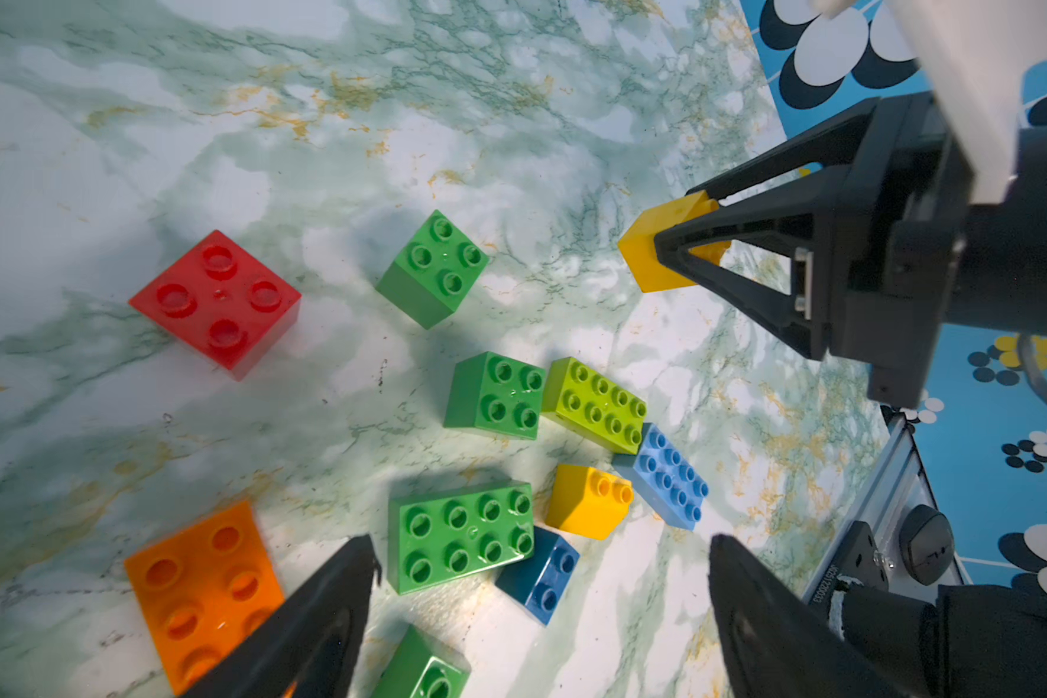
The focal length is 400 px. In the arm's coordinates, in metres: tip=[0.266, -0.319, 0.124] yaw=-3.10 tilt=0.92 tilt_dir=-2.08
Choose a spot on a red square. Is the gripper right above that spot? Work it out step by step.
Red square: pixel (216, 300)
Going straight down, the gripper lands at: (416, 516)
Gap right in the picture ≈ -0.076 m
Gap up in the picture ≈ 0.068 m
Picture right, in the arm's axes = (cos(yaw), sin(yaw)) = (cos(-3.10), sin(-3.10)) = (-0.999, -0.042)
Picture up, in the arm's axes = (-sin(yaw), cos(yaw)) = (0.042, -0.999)
Move = gap right × picture right + gap up × picture up = -0.076 × (-0.999, -0.042) + 0.068 × (0.042, -0.999) = (0.079, -0.065) m
New position = tip + move = (0.266, -0.319) + (0.079, -0.065) = (0.345, -0.384) m
Distance to move = √(0.079² + (-0.065)²) = 0.102 m
Lined up (within 0.02 m)? 0.102 ≥ 0.02, so no
